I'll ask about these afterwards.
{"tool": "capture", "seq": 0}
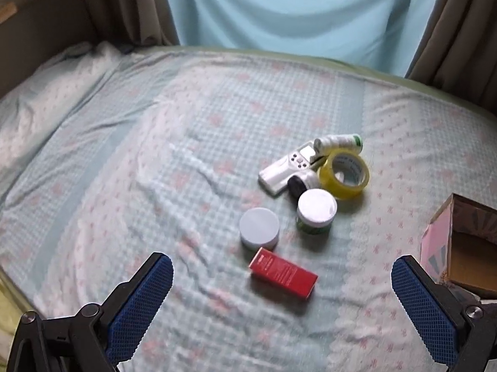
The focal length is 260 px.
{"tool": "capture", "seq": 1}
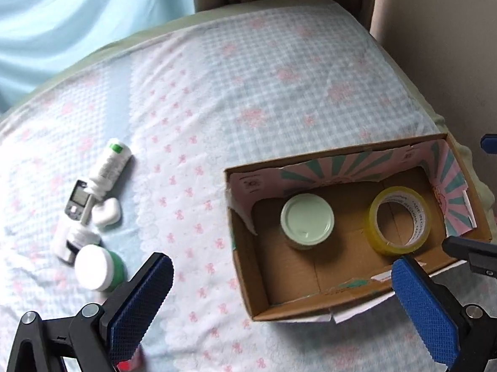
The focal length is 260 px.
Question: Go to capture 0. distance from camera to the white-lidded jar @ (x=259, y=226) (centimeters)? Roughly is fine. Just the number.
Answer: 45

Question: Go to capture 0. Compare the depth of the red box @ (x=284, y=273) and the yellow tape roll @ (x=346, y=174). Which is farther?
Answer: yellow tape roll

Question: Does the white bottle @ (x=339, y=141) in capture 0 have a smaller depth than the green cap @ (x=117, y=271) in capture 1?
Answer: no

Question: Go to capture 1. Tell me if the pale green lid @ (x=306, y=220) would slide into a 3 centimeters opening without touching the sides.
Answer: no

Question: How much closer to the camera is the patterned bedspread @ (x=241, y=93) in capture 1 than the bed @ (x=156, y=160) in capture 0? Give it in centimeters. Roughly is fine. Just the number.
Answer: 9

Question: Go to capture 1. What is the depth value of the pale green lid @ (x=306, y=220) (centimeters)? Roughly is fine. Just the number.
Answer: 33

